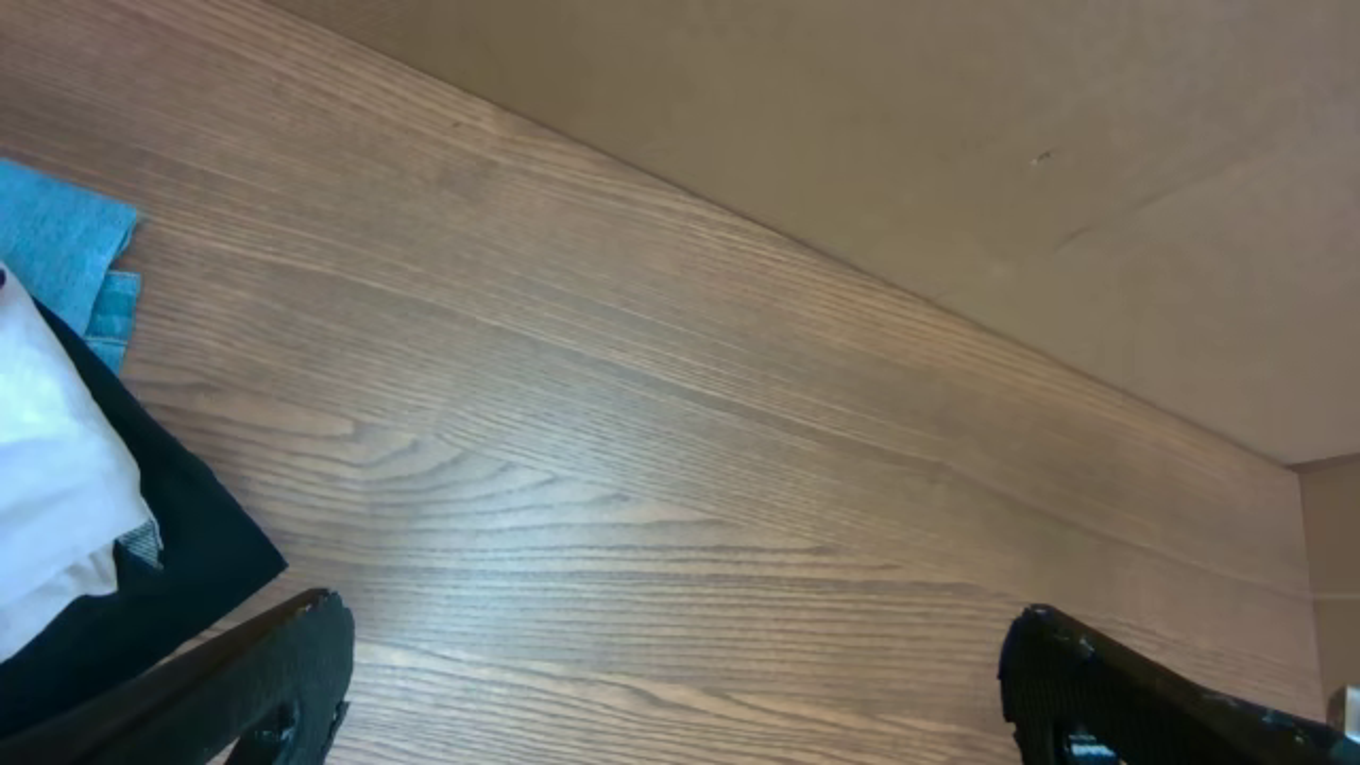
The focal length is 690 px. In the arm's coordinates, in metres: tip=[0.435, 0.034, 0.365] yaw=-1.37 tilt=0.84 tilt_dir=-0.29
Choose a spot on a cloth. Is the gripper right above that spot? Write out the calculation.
Cloth: at (73, 506)
Spot straight below the gripper: (392, 576)
Error right in the image ≈ -0.135 m
Error up in the image ≈ 0.029 m
Image right, in the arm's axes = (cos(yaw), sin(yaw)) = (cos(-1.37), sin(-1.37)) = (0.199, -0.980)
Image up, in the arm's axes = (-sin(yaw), cos(yaw)) = (0.980, 0.199)
Move = error right * image right + error up * image up = -0.135 * (0.199, -0.980) + 0.029 * (0.980, 0.199) = (0.002, 0.138) m
New position = tip + move = (0.435, 0.034) + (0.002, 0.138) = (0.437, 0.172) m
Length of the move = sqrt(0.002^2 + 0.138^2) = 0.138 m
Lined up (within 0.02 m)? 0.138 >= 0.02, so no
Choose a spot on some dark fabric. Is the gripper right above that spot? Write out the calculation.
Dark fabric: at (120, 630)
Spot straight below the gripper: (392, 576)
Error right in the image ≈ -0.123 m
Error up in the image ≈ -0.025 m
Image right, in the arm's axes = (cos(yaw), sin(yaw)) = (cos(-1.37), sin(-1.37)) = (0.199, -0.980)
Image up, in the arm's axes = (-sin(yaw), cos(yaw)) = (0.980, 0.199)
Move = error right * image right + error up * image up = -0.123 * (0.199, -0.980) + (-0.025) * (0.980, 0.199) = (-0.049, 0.116) m
New position = tip + move = (0.435, 0.034) + (-0.049, 0.116) = (0.386, 0.150) m
Length of the move = sqrt((-0.049)^2 + 0.116^2) = 0.126 m
Lined up (within 0.02 m)? 0.126 >= 0.02, so no
